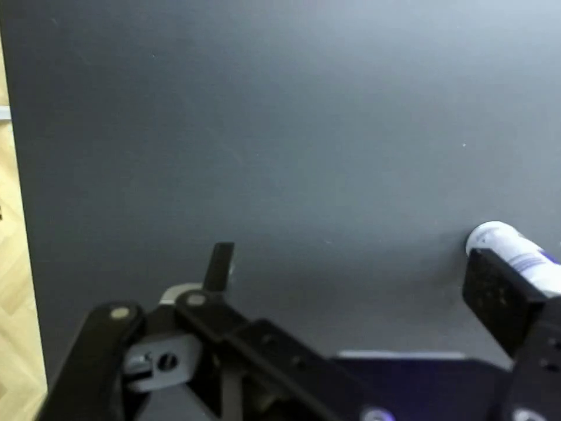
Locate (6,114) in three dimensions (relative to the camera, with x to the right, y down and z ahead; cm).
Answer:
(-92.6, -32.5, 143.6)

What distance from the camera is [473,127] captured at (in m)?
0.486

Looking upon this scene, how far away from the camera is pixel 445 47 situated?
1.547 ft

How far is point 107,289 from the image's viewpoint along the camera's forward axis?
2.006 feet

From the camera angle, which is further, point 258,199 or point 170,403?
point 170,403

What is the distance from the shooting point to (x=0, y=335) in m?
1.727

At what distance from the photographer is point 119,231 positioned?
587 millimetres

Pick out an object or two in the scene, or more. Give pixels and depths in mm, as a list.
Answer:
- bottle (527, 256): 405 mm
- table (246, 147): 533 mm

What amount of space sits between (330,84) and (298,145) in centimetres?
8.0

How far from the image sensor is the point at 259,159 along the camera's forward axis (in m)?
0.534

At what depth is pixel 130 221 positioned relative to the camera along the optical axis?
58.1 cm

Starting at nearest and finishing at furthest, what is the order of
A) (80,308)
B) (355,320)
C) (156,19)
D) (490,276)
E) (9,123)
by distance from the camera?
(490,276), (156,19), (355,320), (80,308), (9,123)

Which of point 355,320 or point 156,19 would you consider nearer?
point 156,19

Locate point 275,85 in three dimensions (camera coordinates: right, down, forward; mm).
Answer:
(-6, -148, 510)

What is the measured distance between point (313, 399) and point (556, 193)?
20.41 inches

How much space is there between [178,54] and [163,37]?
0.088ft

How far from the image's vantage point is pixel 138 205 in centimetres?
57.3

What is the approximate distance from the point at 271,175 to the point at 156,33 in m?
0.221
